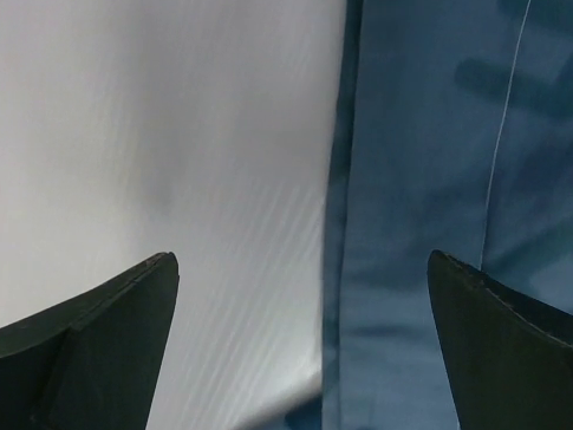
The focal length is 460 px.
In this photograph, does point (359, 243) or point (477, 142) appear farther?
point (359, 243)

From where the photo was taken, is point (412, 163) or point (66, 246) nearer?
point (412, 163)

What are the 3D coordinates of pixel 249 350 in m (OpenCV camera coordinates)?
(-0.015, 0.056, 0.193)

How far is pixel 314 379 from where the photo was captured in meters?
0.198

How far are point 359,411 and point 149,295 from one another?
123 mm

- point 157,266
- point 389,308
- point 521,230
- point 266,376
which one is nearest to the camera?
point 157,266

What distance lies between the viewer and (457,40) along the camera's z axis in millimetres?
130

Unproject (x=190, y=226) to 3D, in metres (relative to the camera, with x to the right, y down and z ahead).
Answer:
(-0.034, 0.004, 0.168)

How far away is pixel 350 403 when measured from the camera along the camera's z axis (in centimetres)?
20.2

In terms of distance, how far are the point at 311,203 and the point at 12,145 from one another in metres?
0.105

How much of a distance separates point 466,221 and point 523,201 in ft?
0.064

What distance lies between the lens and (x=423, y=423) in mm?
204

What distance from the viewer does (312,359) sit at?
0.193 metres

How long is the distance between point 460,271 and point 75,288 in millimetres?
146

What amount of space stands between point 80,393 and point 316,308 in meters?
0.105

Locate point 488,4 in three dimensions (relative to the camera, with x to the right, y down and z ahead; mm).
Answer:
(56, -59, 125)

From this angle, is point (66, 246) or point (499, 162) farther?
point (66, 246)

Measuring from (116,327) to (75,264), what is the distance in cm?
8.8

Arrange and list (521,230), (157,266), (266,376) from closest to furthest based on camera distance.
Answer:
(157,266) < (521,230) < (266,376)

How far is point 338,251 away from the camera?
0.549 ft

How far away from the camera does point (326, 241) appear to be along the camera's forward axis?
0.543 feet

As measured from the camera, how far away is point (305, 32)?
5.26 inches

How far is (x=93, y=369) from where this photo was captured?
9.3 centimetres
